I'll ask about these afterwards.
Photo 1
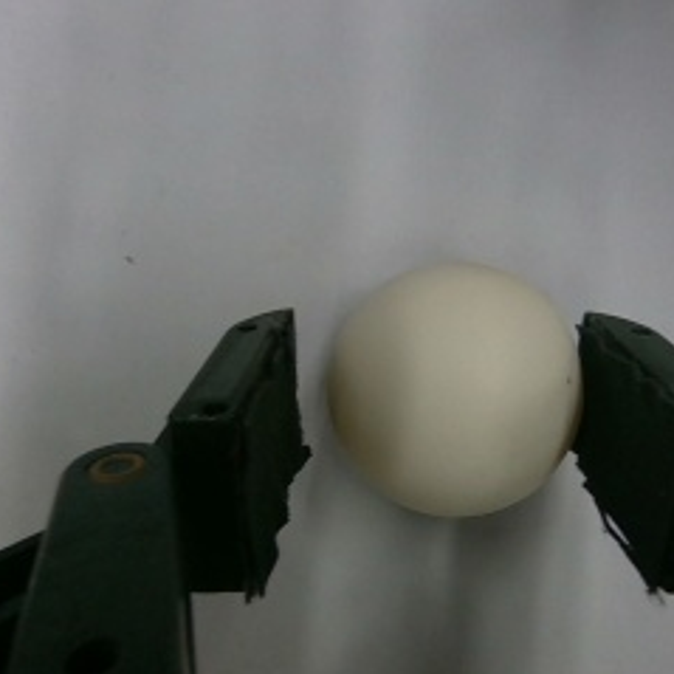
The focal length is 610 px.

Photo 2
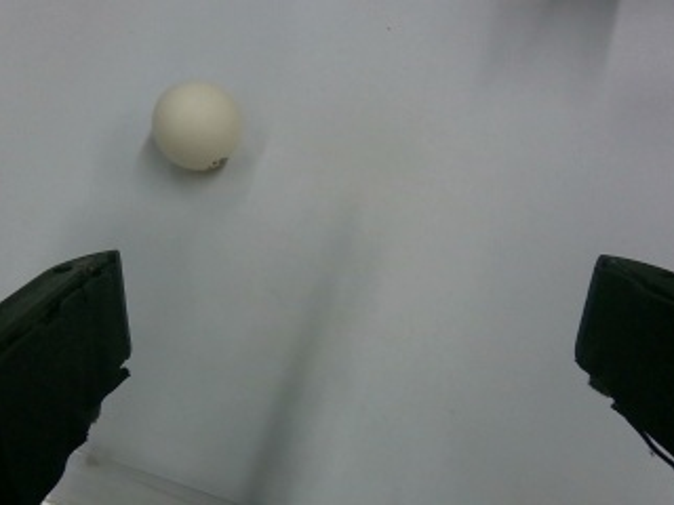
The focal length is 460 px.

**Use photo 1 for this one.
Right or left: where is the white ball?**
right

